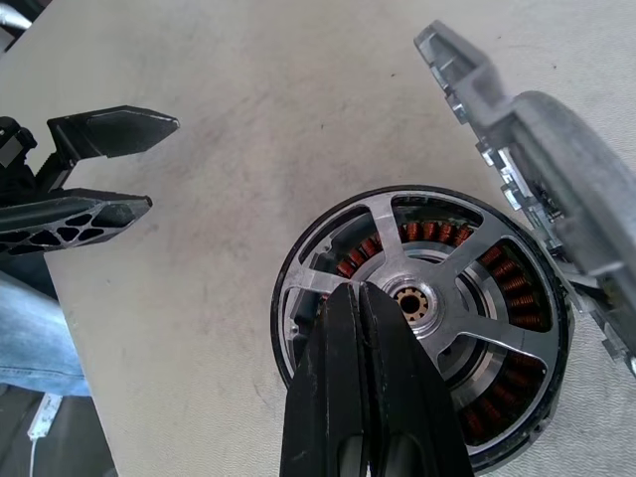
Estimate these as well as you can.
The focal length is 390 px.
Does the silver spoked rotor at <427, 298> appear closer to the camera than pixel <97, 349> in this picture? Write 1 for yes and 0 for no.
1
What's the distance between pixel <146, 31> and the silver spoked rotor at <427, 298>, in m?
Roughly 0.389 meters.
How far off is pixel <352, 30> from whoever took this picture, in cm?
Roughly 24.8 centimeters.
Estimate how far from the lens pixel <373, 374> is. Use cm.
Roughly 6.9 centimeters.
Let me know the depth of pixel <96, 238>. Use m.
Roughly 0.172 meters.
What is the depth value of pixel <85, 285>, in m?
Roughly 0.258 meters.
